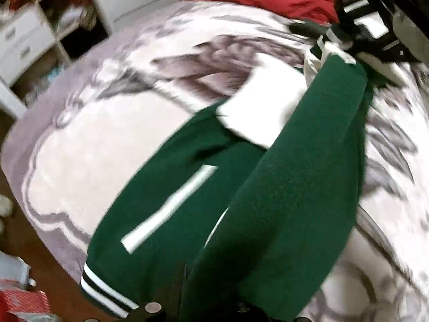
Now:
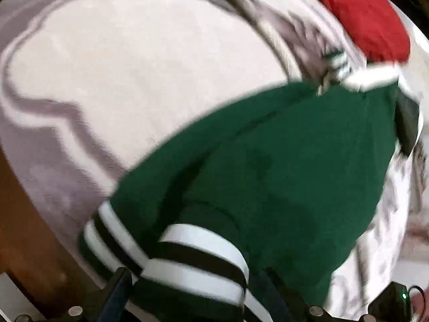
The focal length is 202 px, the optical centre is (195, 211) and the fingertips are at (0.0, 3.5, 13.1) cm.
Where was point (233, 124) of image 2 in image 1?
[137, 187]
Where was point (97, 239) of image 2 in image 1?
[89, 287]
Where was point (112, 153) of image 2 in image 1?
[86, 232]
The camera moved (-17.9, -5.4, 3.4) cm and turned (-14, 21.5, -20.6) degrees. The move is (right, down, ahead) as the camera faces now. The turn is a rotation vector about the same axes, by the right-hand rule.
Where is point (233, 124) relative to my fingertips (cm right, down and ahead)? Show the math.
Same point in image 1: (137, 187)
Lens distortion: small
Corrected for the turn = (137, 187) rotated by (14, -21.5, 20.6) degrees = (59, 82)
Disparity in x = 59 - 233 = -174 px
Pixels from centre = 59 - 195 = -136 px
Depth = (focal length * move right - pixels from centre * move ahead) / disparity = (202 * (-17.9) - (-136) * 3.4) / (-174) = (-3615.8 - (-462.4)) / (-174) = -3153.4 / (-174) = 18.1 cm
Right of the camera ~ 3.7 cm
Down from the camera ~ -8.4 cm
Offset = (right, down, depth) - fingertips = (3.7, -8.4, 18.1) - (0.0, 3.5, 13.1) = (3.7, -11.9, 5.0) cm
If I closed now, would that point be between the fingertips? no
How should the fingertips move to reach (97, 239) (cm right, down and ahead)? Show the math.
Same point in image 1: (89, 287)
Lens distortion: too large to triangulate
Depth by eye ~ 14.5 cm
Right of the camera ~ -7.7 cm
Down from the camera ~ 2.3 cm
Offset = (right, down, depth) - fingertips = (-7.7, 2.3, 14.5) - (0.0, 3.5, 13.1) = (-7.7, -1.2, 1.4) cm
If I closed now, would that point be between the fingertips? no
